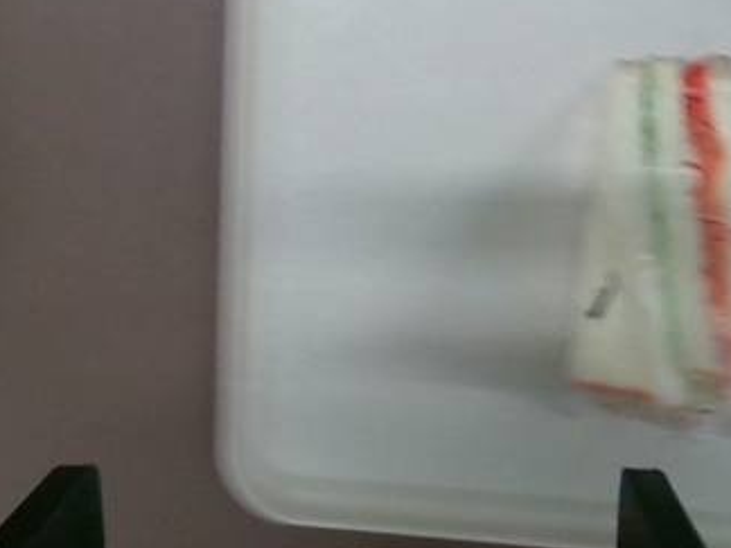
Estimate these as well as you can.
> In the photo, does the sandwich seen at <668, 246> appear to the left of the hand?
no
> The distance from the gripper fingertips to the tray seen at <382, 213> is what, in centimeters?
20.9
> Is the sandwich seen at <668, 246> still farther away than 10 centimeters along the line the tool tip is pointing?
yes
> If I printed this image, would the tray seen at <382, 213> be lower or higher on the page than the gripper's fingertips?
higher
